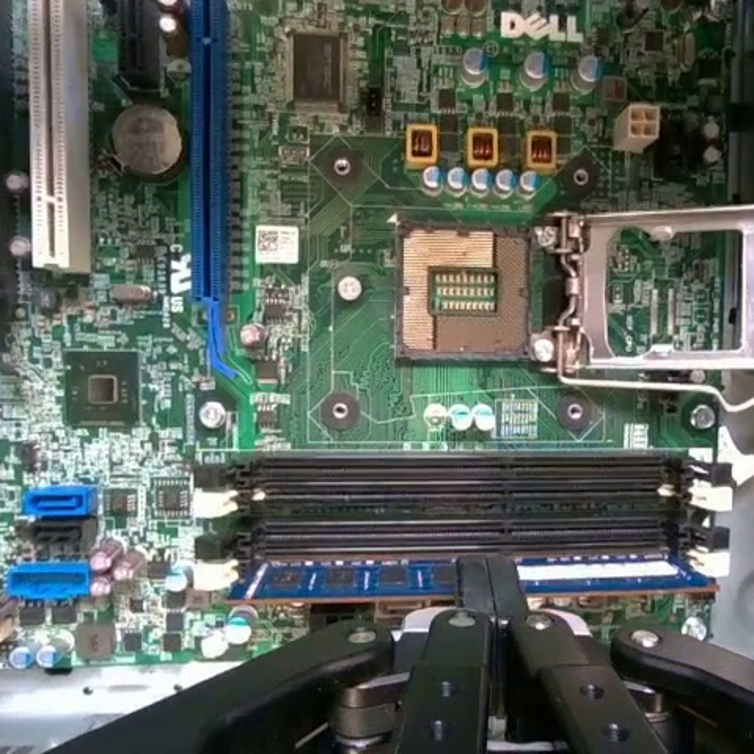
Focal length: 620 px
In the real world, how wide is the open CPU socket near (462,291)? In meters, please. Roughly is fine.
0.04 m
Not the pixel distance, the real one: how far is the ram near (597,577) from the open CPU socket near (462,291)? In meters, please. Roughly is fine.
0.09 m
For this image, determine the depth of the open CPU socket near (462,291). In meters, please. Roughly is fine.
0.20 m
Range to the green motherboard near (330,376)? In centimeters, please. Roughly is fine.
19 cm
